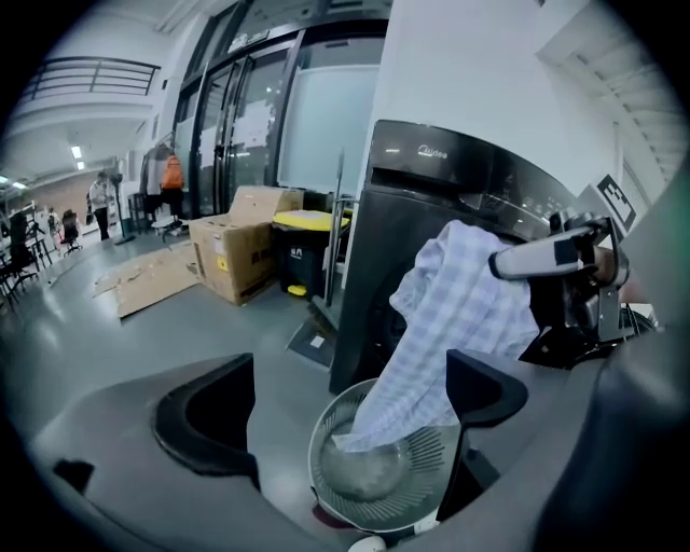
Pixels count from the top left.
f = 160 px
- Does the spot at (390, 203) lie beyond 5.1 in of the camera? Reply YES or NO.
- YES
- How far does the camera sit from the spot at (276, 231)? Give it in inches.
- 35.6 in
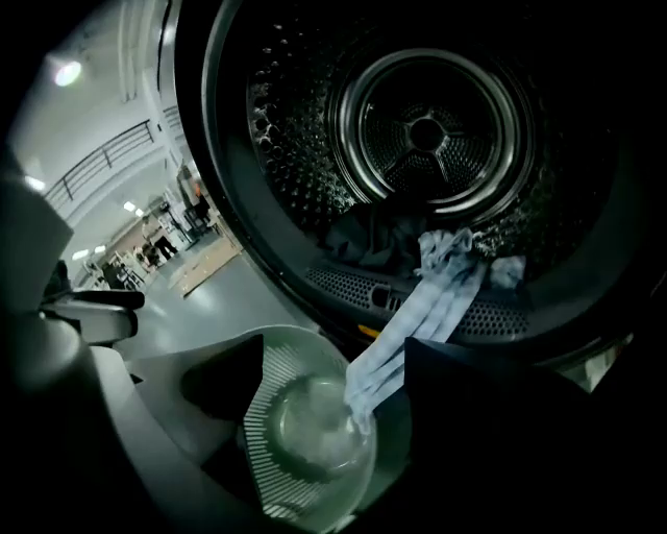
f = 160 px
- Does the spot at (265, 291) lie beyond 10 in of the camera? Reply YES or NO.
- YES
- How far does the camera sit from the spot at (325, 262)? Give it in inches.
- 10.6 in
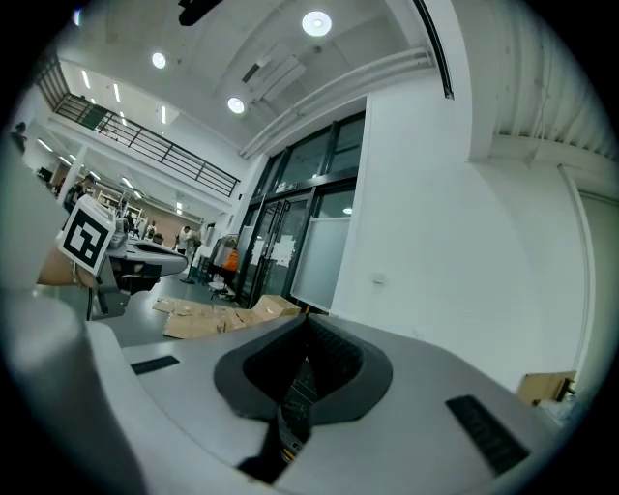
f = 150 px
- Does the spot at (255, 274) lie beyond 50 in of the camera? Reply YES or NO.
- YES
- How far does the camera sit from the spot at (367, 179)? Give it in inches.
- 57.5 in
